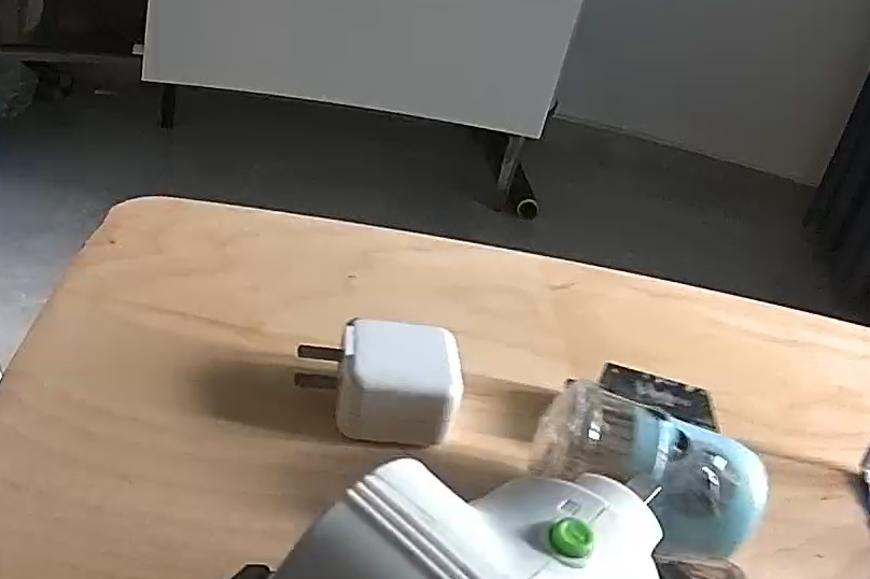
(1) Starting from the centre of the picture, which direction leads toward the green button near <571, 539>, right or left?
Options: right | left
Solution: right
(2) Which fits the blank to make this true, farther from or closer to: 'the green button near <571, 539> is ___ the camera than the white charger'?
Options: closer to | farther from
Solution: closer to
(3) Compared with the white charger, does the green button near <571, 539> need the focus ring turned more toward infinity?
Options: no | yes
Solution: no
(4) If you resized a life-size image of the white charger to match the actual dimensions of the white cabinet near <360, 40>, would you be shrinking it?
Options: no | yes
Solution: no
(5) Should I tell someone to clear more table space for the white cabinet near <360, 40> than for the white charger?
Options: yes | no
Solution: yes
(6) Cutting a strip off one side of this photo to lose the white charger but keep the green button near <571, 539>, which side should I cut, right or left?
Options: right | left
Solution: left
